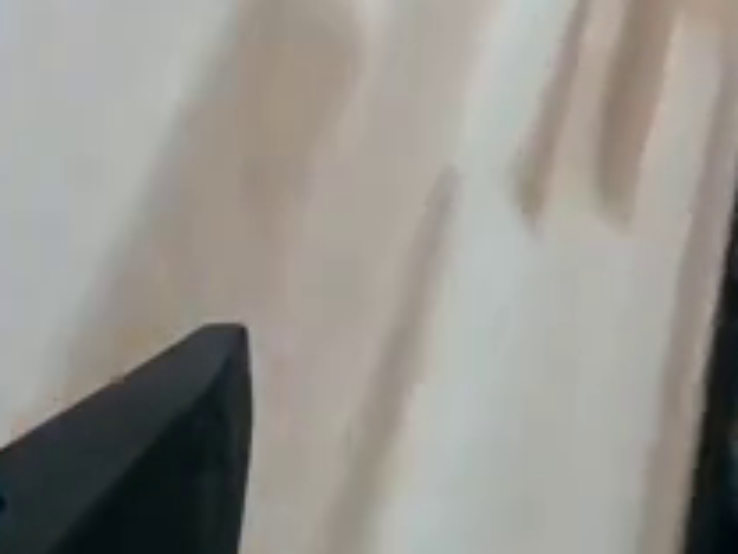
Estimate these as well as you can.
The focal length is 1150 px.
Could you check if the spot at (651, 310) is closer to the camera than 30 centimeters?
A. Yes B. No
B. No
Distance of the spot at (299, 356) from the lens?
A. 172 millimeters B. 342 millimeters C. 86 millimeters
B. 342 millimeters
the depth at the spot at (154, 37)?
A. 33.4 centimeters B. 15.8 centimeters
A. 33.4 centimeters
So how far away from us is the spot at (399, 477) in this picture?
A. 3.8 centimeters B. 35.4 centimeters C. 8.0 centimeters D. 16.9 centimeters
B. 35.4 centimeters
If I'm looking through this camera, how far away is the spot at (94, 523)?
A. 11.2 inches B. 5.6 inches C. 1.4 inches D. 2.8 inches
D. 2.8 inches
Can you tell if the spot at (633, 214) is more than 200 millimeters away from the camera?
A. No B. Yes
B. Yes
